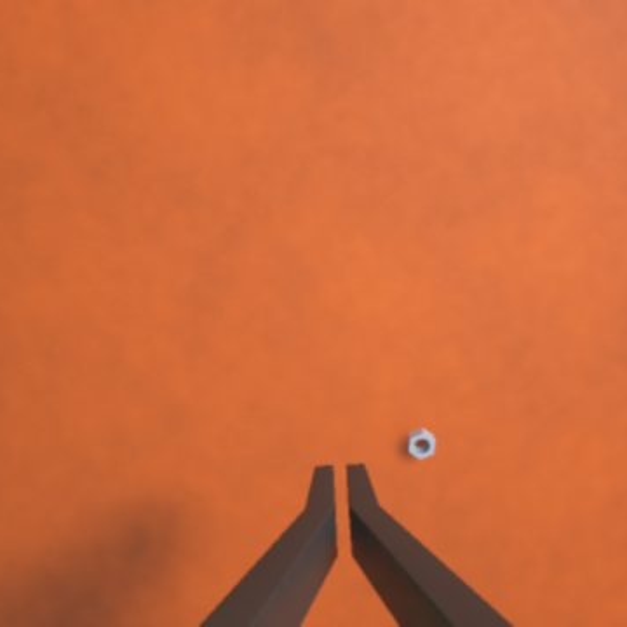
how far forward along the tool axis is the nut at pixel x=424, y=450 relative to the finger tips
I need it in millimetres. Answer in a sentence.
In the pointing direction, the distance still to close between the jaws and the nut at pixel x=424, y=450 is 77 millimetres.
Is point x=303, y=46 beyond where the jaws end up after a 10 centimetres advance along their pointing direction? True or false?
false
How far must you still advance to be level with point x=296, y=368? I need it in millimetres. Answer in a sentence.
In the pointing direction, the distance still to close between the jaws and point x=296, y=368 is 81 millimetres.
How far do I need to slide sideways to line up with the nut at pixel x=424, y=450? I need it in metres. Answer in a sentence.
To line the gripper up with the nut at pixel x=424, y=450, it needs to move 0.035 metres right.
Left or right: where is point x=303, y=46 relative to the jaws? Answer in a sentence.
Aligning the TCP with point x=303, y=46 requires a shift to the left.
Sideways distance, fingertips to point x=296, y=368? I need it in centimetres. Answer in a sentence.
The TCP must translate sideways to align with point x=296, y=368, by 1.5 centimetres left.
